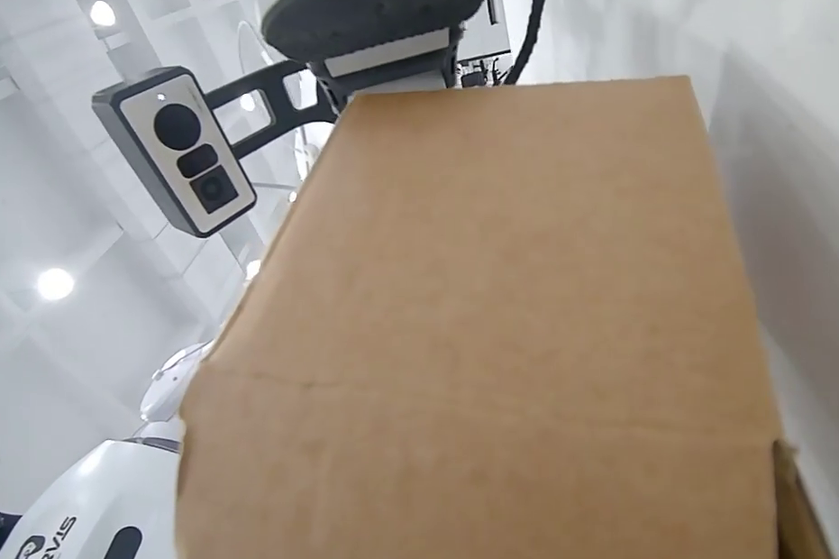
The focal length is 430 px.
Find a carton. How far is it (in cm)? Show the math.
Position in the image: (479, 386)
Endpoints: (180, 414), (777, 414)
Span in the image = 777 - 180 = 597 px
Real span ≈ 7.9 cm
Depth = focal length · real span / span in the image = 430 · 7.9 / 597 = 5.7 cm
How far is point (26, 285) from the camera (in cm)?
351.8
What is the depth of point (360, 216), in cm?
7.8
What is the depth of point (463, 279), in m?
0.067
